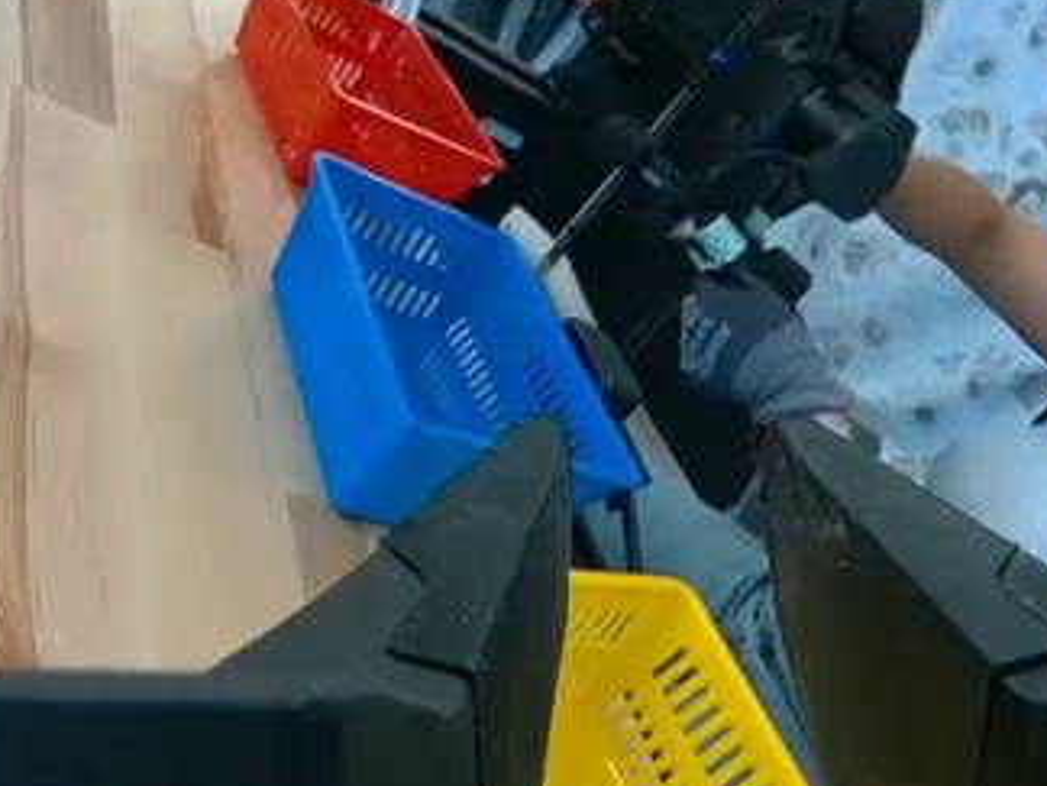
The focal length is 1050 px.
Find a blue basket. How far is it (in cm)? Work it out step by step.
Position in the image: (434, 360)
Opposite edges: (294, 374), (547, 304)
Size in pixels = sqrt((547 - 294)**2 + (374 - 304)**2) = 263 px
True size ~ 11.2 cm
Depth = focal length * true size / size in pixels = 1050 * 11.2 / 263 = 44.7 cm
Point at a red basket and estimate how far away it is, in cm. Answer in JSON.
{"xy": [334, 101], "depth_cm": 50.1}
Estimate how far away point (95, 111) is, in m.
0.451
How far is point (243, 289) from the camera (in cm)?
42.5
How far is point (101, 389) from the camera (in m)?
0.331
